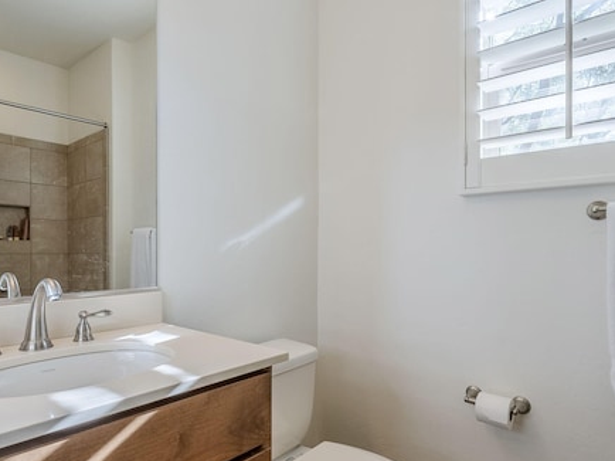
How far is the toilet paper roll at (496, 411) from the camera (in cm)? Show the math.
Opposite edges: (474, 408), (514, 417)
Real size ~ 12.8 cm
Size in the image = sqrt((514 - 474)**2 + (417 - 408)**2) = 41 px
Focal length ~ 410 px
Distance from the camera = focal length * real size / size in the image = 410 * 12.8 / 41 = 128.0 cm
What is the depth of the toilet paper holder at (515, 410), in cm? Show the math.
Opposite edges: (465, 395), (530, 410)
Real size ~ 21.1 cm
Size in the image = sqrt((530 - 465)**2 + (410 - 395)**2) = 67 px
Distance from the camera = focal length * real size / size in the image = 410 * 21.1 / 67 = 129.1 cm
